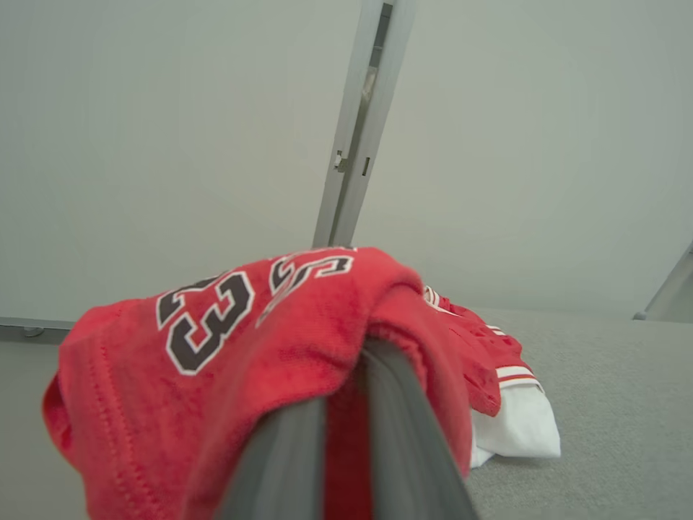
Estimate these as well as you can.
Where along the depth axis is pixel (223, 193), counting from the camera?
Roughly 67.1cm.
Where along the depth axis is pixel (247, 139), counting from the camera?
Roughly 63.8cm.
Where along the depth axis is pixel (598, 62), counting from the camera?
Roughly 68.6cm.
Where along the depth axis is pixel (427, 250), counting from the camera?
Roughly 80.6cm.
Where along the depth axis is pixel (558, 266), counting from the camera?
Roughly 89.3cm.
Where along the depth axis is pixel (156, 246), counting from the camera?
Roughly 68.9cm.
